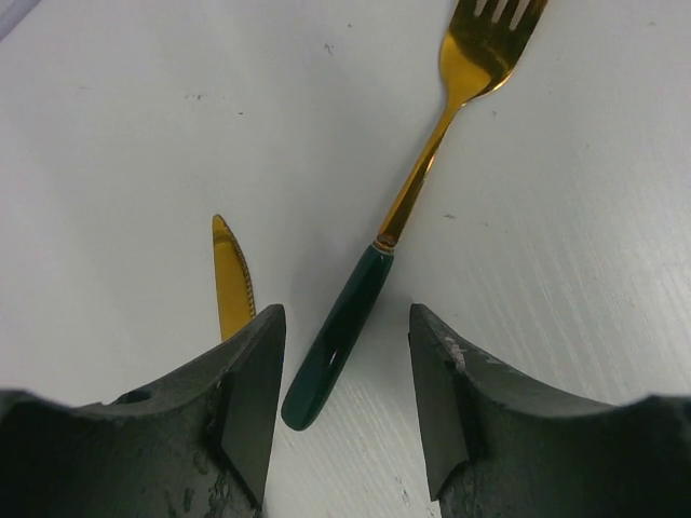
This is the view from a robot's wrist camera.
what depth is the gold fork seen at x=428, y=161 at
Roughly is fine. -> 13 cm.
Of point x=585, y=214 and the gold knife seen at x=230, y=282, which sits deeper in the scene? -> The gold knife seen at x=230, y=282.
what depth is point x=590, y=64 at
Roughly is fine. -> 12 cm.
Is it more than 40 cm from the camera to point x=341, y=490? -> No.
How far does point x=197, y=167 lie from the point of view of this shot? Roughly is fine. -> 16 cm.
